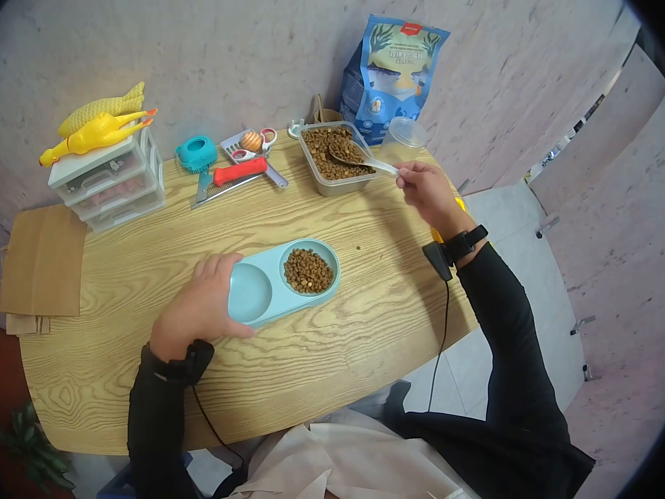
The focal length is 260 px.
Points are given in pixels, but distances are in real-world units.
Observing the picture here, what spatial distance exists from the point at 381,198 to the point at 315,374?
371 millimetres

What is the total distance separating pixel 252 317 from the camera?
0.379 metres

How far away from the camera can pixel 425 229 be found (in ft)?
1.762

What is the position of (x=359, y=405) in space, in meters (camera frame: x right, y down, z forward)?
(0.061, 0.331, 0.470)

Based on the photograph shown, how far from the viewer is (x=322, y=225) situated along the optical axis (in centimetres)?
48.2

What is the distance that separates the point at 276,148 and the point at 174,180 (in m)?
0.244

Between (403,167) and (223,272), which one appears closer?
(223,272)

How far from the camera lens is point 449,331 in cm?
44.7

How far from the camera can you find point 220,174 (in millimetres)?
462

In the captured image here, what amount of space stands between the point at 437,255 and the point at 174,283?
1.499 ft

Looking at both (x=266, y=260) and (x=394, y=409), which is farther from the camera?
(x=394, y=409)

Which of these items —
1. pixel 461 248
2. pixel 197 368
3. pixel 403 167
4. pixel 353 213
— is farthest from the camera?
pixel 353 213

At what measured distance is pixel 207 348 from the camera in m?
0.318

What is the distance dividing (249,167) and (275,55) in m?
0.238

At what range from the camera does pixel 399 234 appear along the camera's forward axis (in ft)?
1.671

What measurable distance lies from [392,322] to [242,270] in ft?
0.897

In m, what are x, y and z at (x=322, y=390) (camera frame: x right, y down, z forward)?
(-0.013, 0.229, 0.372)

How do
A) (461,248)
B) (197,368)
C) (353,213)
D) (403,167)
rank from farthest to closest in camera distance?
(353,213) > (403,167) > (461,248) > (197,368)

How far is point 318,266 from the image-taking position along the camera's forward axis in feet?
1.385

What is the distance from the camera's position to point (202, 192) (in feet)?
1.505

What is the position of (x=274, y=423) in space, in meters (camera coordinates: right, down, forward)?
(-0.089, 0.282, 0.337)

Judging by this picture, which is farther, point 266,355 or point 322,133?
point 322,133

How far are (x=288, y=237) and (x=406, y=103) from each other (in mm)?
404
